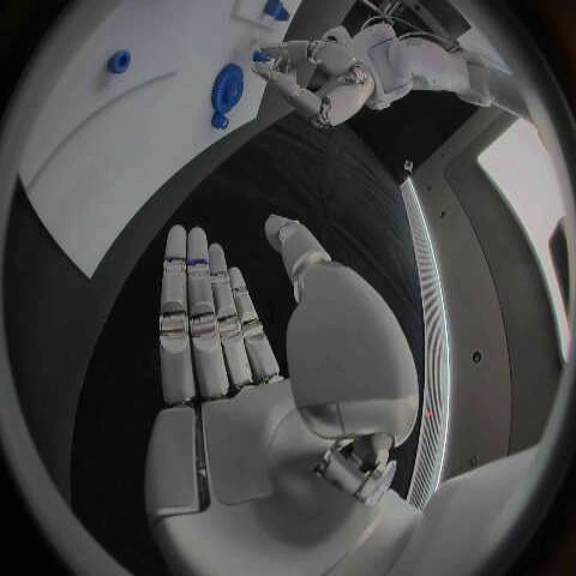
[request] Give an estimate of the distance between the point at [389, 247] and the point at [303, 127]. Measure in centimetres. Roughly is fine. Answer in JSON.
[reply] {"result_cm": 121}
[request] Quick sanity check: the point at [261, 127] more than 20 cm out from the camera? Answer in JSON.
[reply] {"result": true}
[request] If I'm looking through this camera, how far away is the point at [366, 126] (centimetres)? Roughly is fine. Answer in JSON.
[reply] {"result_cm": 181}
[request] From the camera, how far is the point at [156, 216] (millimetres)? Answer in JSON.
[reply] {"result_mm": 183}
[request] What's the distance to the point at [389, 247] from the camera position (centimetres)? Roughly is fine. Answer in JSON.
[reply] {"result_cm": 117}
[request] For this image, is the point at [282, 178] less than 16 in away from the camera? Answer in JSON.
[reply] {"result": false}
